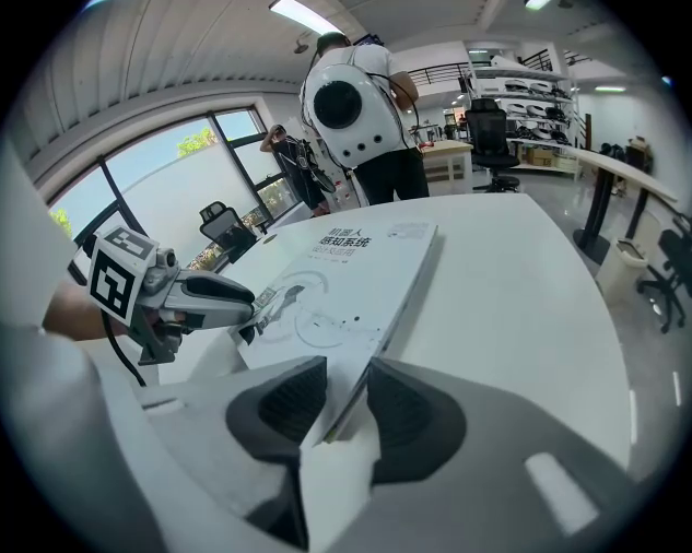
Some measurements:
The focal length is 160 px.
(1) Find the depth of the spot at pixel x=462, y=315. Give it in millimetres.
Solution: 126 mm
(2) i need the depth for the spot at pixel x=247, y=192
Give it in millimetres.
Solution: 2165 mm
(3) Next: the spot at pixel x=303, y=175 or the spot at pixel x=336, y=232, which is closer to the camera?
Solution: the spot at pixel x=336, y=232
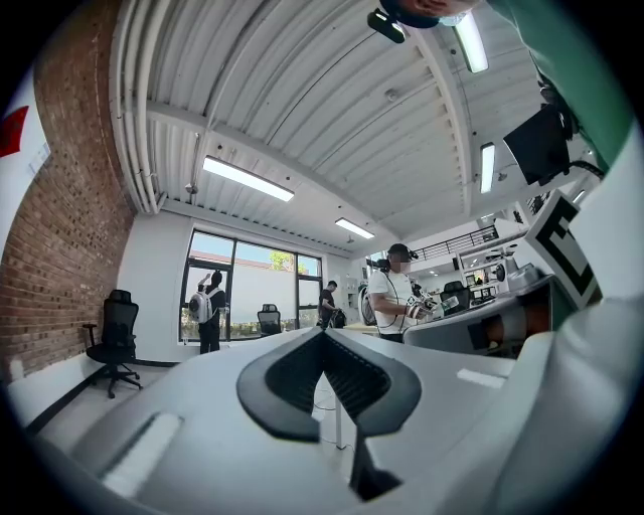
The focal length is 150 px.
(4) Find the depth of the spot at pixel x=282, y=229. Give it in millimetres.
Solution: 3589 mm
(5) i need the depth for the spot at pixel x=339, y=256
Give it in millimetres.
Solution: 4983 mm
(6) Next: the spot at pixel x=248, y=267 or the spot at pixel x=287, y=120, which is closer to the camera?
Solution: the spot at pixel x=287, y=120
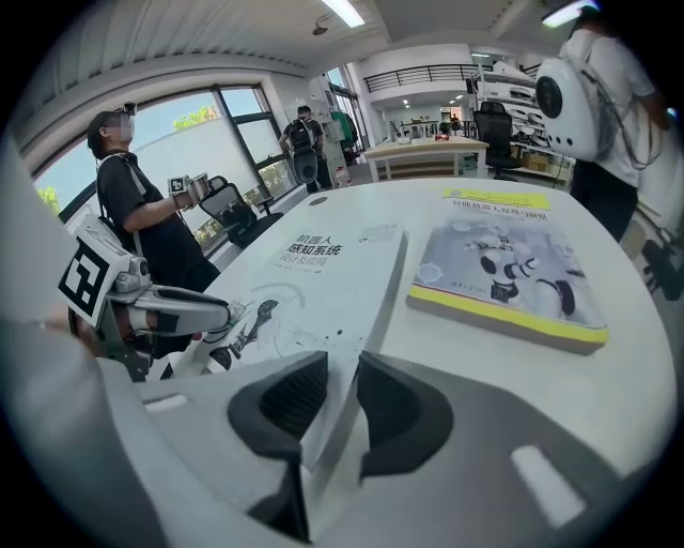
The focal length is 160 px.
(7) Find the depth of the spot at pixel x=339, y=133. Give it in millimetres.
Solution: 2487 mm
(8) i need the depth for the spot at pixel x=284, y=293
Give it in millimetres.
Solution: 192 mm
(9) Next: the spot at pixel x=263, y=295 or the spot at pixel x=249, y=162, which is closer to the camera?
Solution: the spot at pixel x=263, y=295
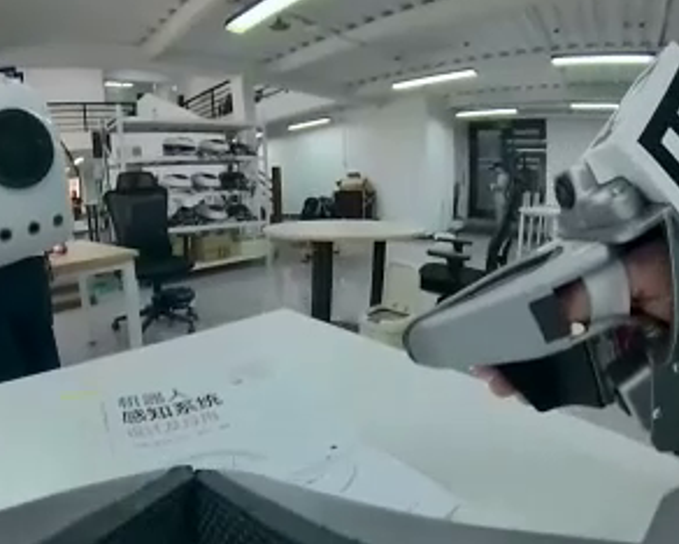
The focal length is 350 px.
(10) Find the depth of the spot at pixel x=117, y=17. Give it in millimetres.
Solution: 2394 mm
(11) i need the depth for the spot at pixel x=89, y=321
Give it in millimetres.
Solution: 1980 mm
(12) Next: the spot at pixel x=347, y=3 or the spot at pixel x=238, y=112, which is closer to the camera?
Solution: the spot at pixel x=347, y=3
